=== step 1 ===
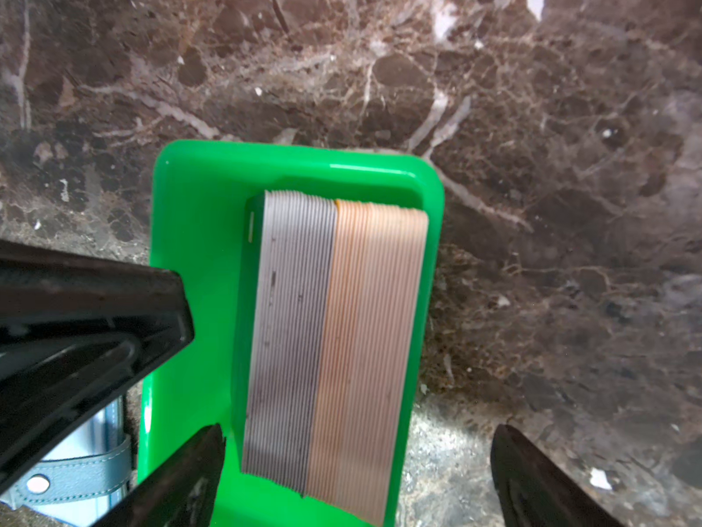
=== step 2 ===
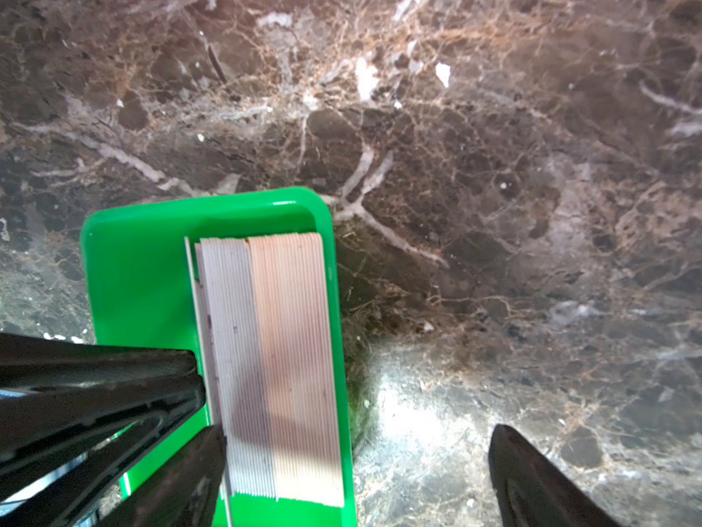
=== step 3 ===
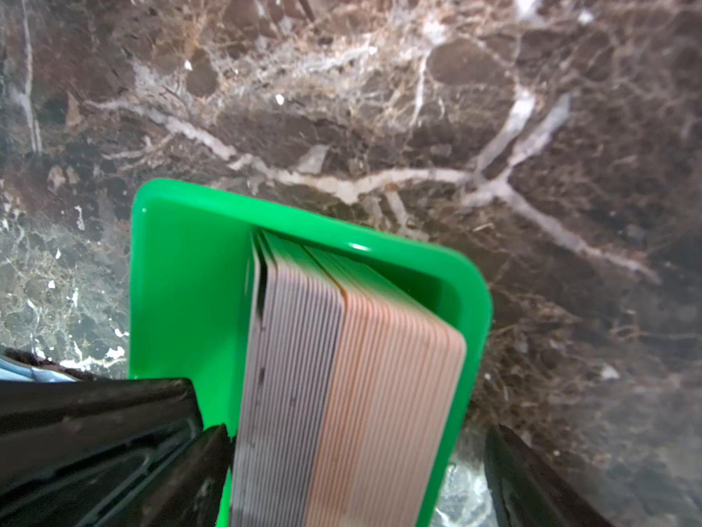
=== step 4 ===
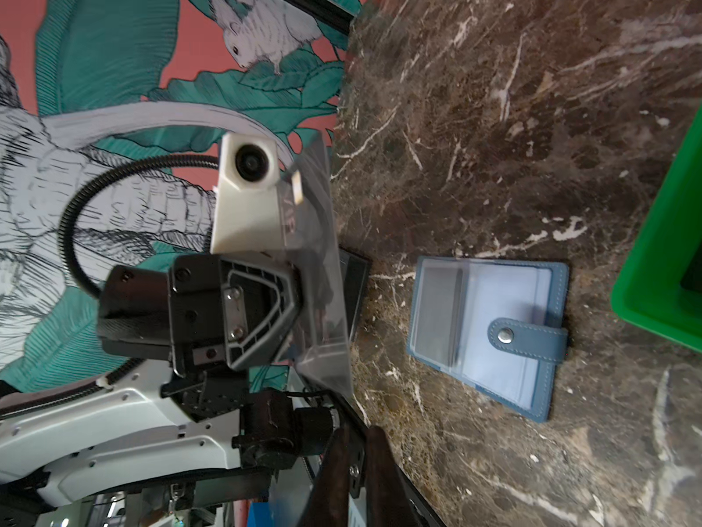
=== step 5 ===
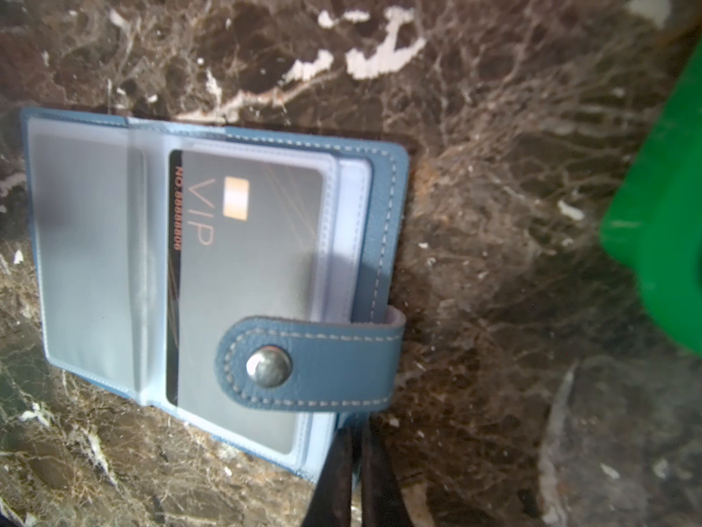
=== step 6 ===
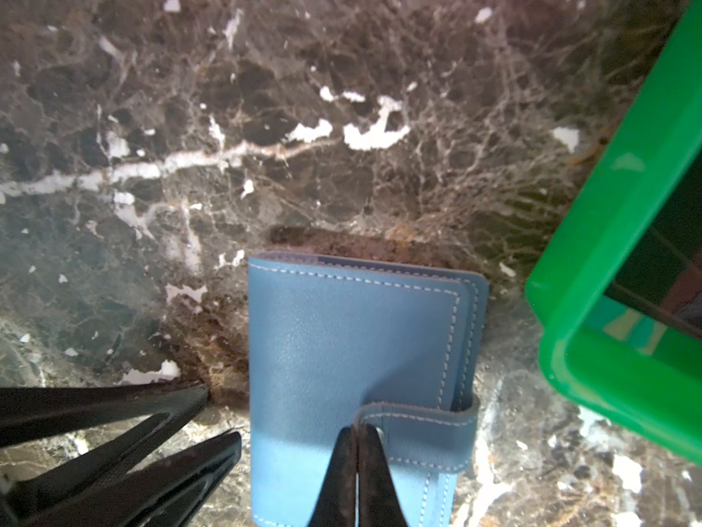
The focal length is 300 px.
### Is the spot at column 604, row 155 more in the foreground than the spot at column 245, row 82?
yep

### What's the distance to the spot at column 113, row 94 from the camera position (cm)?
~11.2 centimeters

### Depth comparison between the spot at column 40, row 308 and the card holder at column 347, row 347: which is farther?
the spot at column 40, row 308

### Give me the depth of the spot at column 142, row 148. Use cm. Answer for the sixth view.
~11.4 centimeters

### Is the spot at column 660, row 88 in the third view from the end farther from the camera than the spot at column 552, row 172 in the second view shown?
yep

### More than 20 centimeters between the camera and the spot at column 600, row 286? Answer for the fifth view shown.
nope

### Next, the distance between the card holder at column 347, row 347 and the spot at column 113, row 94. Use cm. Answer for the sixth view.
~12.2 centimeters

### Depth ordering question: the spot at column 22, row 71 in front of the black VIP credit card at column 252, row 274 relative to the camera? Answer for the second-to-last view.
nope

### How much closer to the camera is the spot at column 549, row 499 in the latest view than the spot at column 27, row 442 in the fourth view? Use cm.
14.9 centimeters

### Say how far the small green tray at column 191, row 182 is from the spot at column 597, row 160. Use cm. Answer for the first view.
~14.1 centimeters

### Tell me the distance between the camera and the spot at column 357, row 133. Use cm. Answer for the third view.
~10.0 centimeters

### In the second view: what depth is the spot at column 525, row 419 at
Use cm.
~12.4 centimeters

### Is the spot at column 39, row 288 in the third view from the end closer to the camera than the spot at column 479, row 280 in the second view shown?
nope

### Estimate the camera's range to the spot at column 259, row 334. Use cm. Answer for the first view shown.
~9.1 centimeters

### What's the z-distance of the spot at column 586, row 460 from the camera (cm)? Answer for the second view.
~12.0 centimeters

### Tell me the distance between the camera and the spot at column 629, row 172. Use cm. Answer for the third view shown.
~7.5 centimeters

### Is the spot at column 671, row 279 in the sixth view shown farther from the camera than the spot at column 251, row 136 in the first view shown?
nope

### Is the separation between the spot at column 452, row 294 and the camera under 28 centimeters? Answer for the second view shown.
yep

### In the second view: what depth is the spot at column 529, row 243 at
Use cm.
~11.8 centimeters

